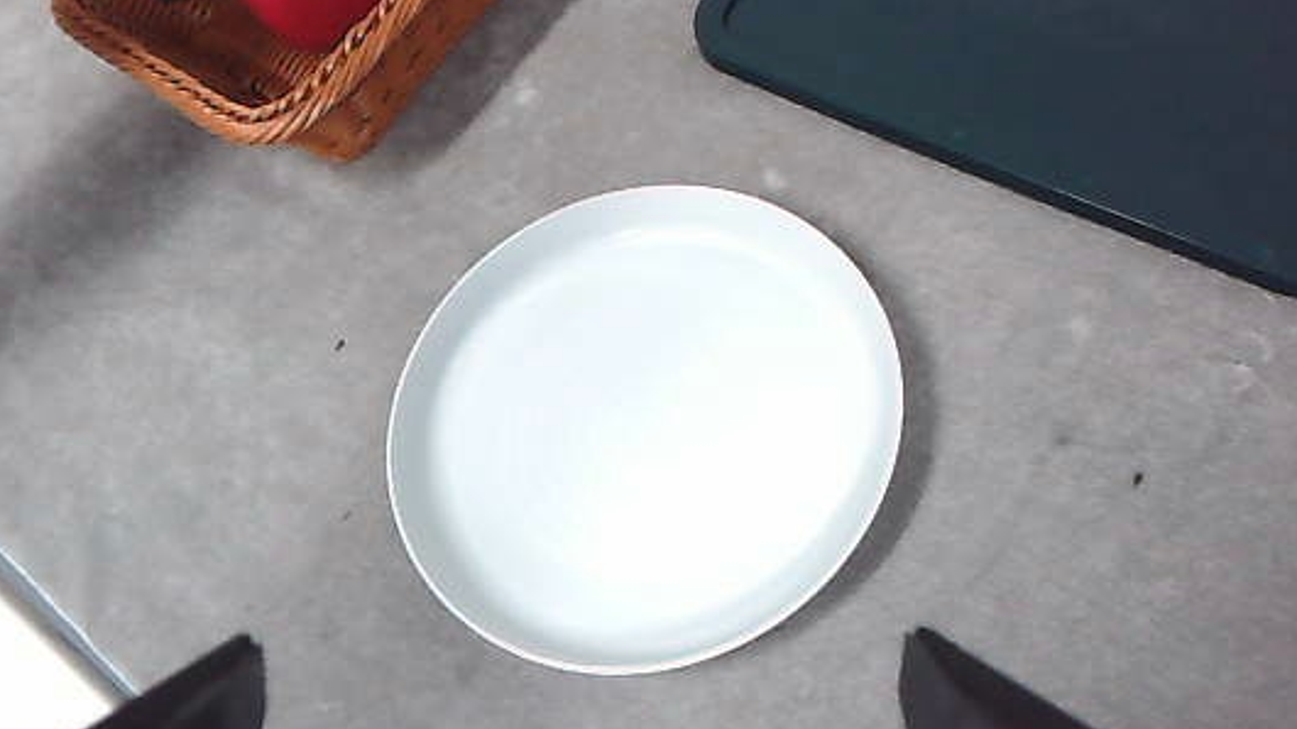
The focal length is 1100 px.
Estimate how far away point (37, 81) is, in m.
0.599
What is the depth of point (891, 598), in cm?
35.1
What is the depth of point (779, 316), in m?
0.399
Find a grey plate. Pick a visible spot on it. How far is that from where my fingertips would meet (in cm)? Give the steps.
Where the fingertips would meet: pixel (591, 667), depth ≈ 12.3 cm
Grey plate: pixel (649, 421), depth ≈ 39.9 cm
Ahead = object depth − fingertip depth = 39.9 − 12.3 = 27.6 cm
Right of the fingertips ≈ 2.3 cm
Down from the fingertips ≈ -2.3 cm
Distance = √(ahead² + right² + down²) = √(27.6² + 2.3² + (-2.3)²) = 27.8 cm
